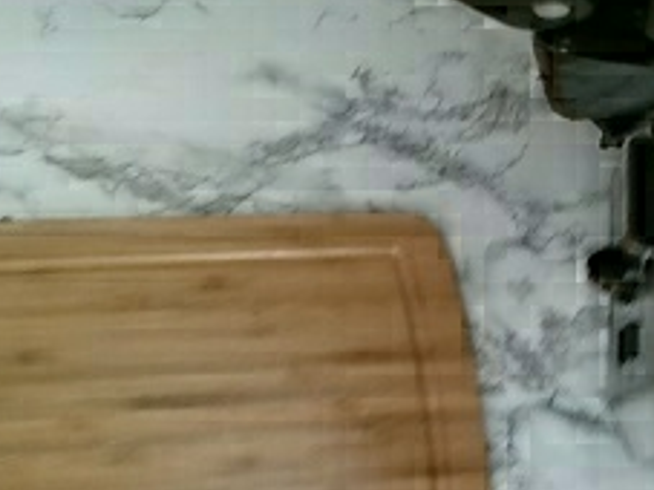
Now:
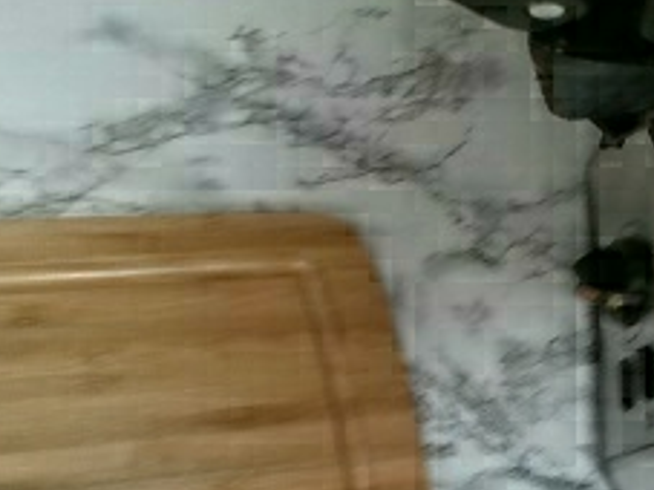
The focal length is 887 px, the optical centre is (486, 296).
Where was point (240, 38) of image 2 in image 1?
[357, 77]
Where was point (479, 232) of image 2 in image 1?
[529, 226]
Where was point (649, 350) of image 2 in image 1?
[634, 325]
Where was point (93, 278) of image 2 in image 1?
[257, 257]
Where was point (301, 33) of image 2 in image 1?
[401, 71]
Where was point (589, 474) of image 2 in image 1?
[603, 410]
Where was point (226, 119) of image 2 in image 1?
[347, 140]
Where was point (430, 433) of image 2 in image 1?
[485, 375]
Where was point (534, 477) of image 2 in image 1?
[561, 410]
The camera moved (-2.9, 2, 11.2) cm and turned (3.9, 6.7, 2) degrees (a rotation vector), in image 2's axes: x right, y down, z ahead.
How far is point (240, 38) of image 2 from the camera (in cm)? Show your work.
Same point in image 1: (357, 77)
Lens distortion: small
With the camera's turn undone = (357, 77) rotated by (-3.9, -6.7, -2) degrees = (245, 142)
Disparity in y = 142 - 38 = 104 px
Pixels from centre = 142 - 296 = -154 px
Depth = (focal length * move down - pixels from centre * move ahead) / disparity = (887 * 2 - (-154) * 11.2) / 104 = (1774 - (-1724.8)) / 104 = 3498.8 / 104 = 33.6 cm
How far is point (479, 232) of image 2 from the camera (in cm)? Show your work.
Same point in image 1: (529, 226)
Lens distortion: small
With the camera's turn undone = (529, 226) rotated by (-3.9, -6.7, -2) degrees = (424, 287)
Disparity in x = 424 - 479 = -55 px
Pixels from centre = 424 - 486 = -62 px
Depth = (focal length * move right - pixels from centre * move ahead) / disparity = (887 * (-2.9) - (-62) * 11.2) / (-55) = (-2572.3 - (-694.4)) / (-55) = -1877.9 / (-55) = 34.1 cm
